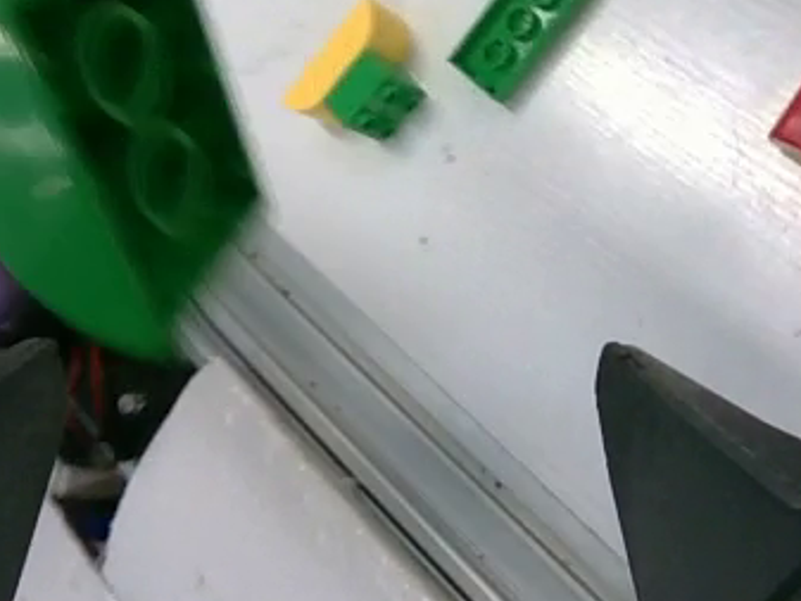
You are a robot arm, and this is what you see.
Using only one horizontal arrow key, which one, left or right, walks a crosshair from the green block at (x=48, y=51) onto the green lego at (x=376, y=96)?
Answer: right
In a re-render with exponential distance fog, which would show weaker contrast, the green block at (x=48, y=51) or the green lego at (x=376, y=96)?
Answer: the green lego
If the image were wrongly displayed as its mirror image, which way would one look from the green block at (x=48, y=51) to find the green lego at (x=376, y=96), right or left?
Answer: left
